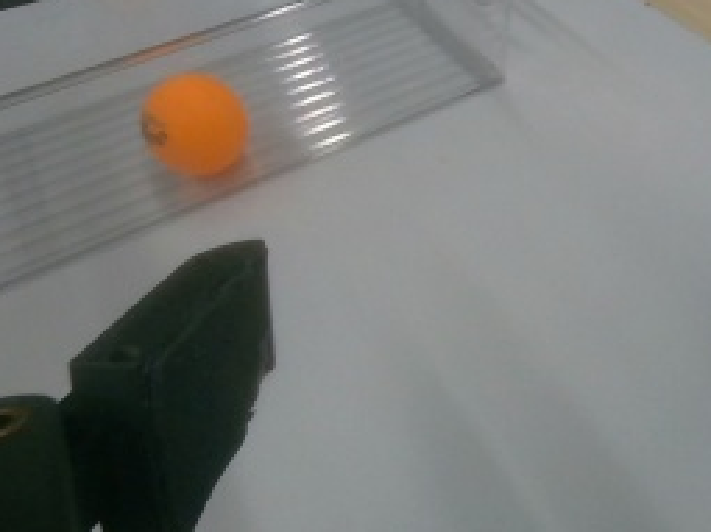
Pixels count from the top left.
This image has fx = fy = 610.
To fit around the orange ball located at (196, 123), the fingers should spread 3.8cm.
